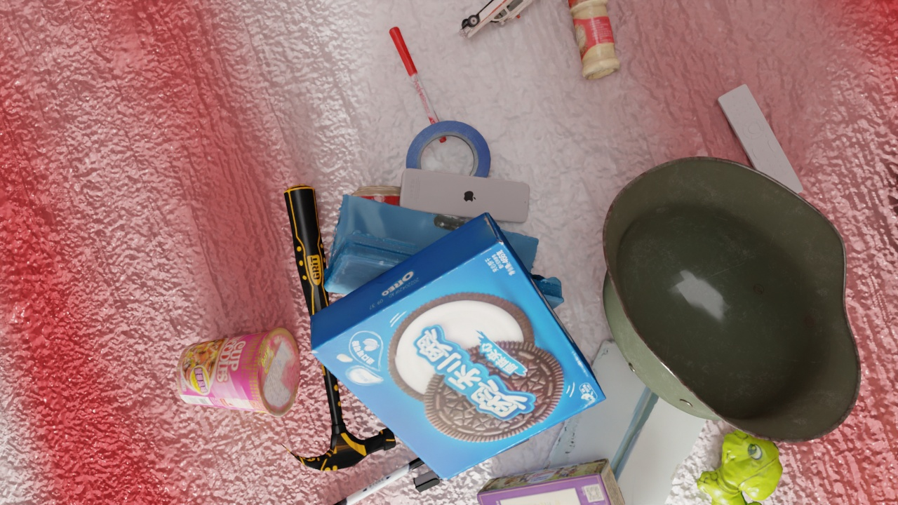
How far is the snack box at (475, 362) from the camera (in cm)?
62.0
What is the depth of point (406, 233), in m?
0.618
